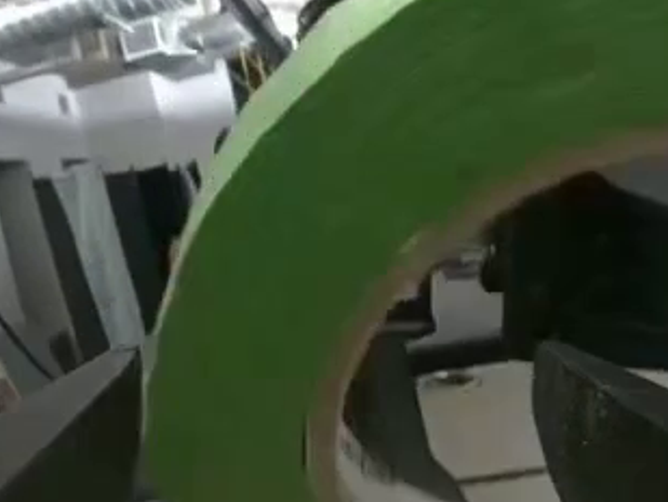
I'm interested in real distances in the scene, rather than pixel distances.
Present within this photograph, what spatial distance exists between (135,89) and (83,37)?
68.4cm

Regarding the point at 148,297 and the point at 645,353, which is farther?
the point at 148,297

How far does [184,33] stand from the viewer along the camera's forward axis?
488.3 centimetres

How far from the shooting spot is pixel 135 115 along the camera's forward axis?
5311 millimetres

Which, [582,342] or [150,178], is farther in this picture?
[150,178]

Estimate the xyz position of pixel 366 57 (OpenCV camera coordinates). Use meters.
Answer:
(0.003, -0.018, 0.067)

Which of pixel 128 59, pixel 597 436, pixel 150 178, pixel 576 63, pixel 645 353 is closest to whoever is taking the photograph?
pixel 576 63

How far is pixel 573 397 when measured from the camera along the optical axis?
0.10 meters

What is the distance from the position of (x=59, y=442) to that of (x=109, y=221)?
529.4cm

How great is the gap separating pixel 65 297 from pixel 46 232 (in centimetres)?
46.7

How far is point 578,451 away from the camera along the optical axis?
9.4 centimetres

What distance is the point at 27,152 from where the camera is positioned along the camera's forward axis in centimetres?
505.6

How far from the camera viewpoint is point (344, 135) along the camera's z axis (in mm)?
70

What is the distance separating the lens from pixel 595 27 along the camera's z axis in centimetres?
6.6

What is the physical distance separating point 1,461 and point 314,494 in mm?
38

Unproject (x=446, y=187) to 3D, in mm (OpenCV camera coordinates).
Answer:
(11, -6, 71)

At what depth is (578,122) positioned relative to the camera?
69 mm

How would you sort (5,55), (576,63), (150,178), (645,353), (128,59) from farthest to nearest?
(150,178)
(128,59)
(5,55)
(645,353)
(576,63)

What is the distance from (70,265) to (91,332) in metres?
0.47

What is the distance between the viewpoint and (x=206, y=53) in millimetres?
5148

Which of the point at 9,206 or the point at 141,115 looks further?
the point at 141,115

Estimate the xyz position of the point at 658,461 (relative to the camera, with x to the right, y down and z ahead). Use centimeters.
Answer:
(3.5, 2.3, 7.9)

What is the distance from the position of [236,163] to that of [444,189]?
2.1 centimetres
